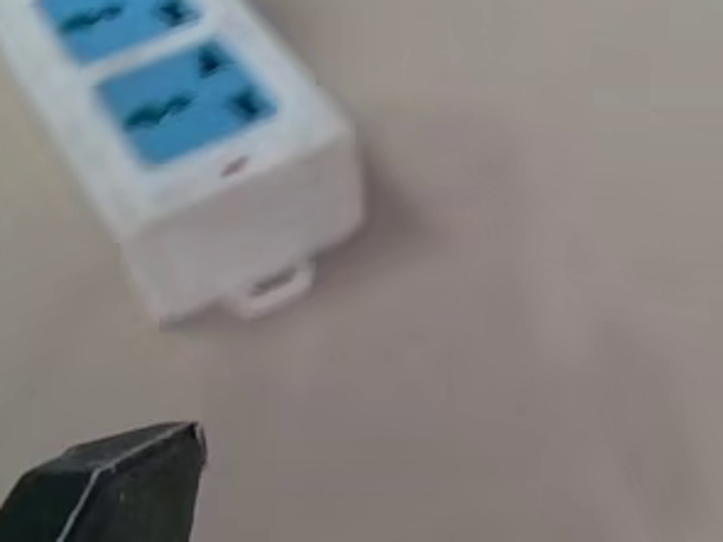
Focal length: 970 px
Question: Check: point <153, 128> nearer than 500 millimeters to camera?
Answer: Yes

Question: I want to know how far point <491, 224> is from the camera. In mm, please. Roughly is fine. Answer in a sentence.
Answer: From where the picture was taken, point <491, 224> is about 255 millimeters away.

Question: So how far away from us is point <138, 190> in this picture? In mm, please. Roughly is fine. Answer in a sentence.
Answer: The camera sees point <138, 190> at a depth of 217 millimeters.

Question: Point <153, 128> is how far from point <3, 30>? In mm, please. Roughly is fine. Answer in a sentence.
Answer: Measured in 3D, the distance from point <3, 30> to point <153, 128> is 55 millimeters.

